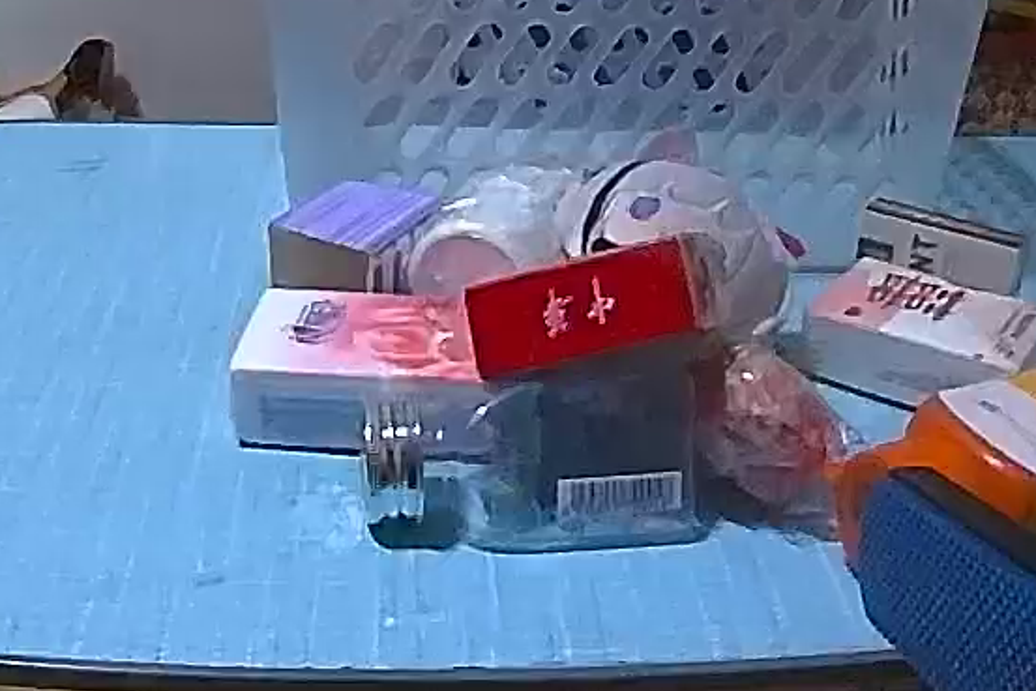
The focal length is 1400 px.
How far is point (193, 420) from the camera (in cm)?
39.1
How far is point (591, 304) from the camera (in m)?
0.328
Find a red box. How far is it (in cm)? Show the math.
Pixel: (589, 306)
Edges: (471, 335), (704, 284)
Apparent size = √((704 − 471)² + (335 − 284)²) = 239 px
Real size ≈ 5.8 cm
Depth = focal length × real size ÷ apparent size = 1400 × 5.8 ÷ 239 = 34.0 cm
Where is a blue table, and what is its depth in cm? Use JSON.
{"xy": [34, 334], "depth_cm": 44.2}
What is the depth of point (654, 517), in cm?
33.1
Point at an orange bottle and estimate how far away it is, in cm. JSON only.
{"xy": [1027, 455], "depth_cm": 29.7}
